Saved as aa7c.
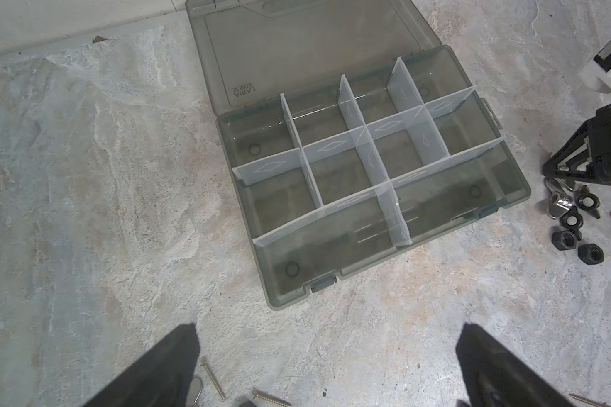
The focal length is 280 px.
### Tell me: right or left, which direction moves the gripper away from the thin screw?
right

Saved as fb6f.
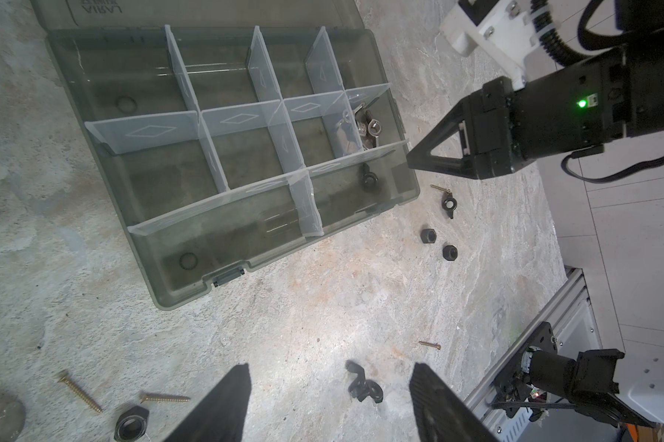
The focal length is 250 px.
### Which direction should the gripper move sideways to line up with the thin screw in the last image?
left

